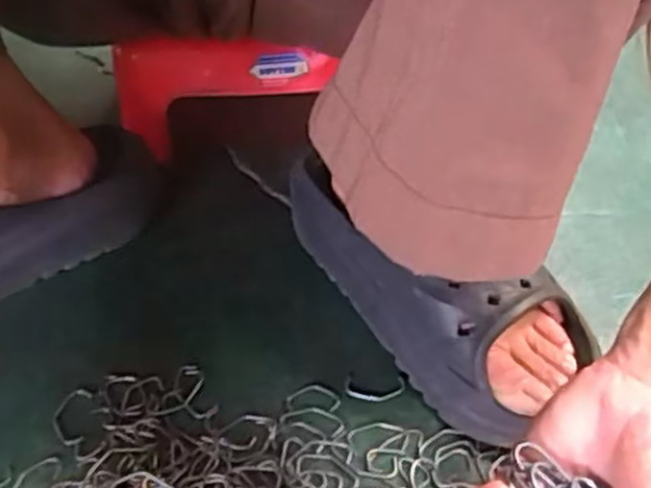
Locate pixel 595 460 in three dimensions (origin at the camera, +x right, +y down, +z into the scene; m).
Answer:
(0.099, 0.079, 0.277)

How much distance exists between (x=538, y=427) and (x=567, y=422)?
0.01 metres

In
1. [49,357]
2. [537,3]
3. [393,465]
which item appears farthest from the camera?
[49,357]

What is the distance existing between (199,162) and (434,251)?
394 millimetres

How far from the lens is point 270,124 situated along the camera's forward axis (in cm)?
60.2

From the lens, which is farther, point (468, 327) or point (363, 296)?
point (363, 296)

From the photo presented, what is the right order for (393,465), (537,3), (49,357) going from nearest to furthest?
(537,3)
(393,465)
(49,357)

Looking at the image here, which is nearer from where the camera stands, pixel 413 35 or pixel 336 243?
pixel 413 35

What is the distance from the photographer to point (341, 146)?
26.0cm

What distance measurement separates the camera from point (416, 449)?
0.42m

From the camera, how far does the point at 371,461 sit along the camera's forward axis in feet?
1.36

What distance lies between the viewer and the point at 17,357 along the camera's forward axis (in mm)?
465

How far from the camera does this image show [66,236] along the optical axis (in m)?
0.50

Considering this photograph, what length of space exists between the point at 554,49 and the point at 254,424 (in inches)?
11.88

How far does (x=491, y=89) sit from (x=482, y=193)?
0.03 meters

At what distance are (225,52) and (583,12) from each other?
38.6 cm

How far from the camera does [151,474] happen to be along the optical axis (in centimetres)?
40.2

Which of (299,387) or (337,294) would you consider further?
(337,294)

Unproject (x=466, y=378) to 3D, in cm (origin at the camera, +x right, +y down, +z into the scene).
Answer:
(7.7, 7.4, 41.5)

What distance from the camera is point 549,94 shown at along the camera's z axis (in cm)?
19.4

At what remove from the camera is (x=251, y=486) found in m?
0.40

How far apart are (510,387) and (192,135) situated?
32.1 cm

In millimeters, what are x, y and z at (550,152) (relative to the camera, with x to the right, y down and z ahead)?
(60, -25, 204)
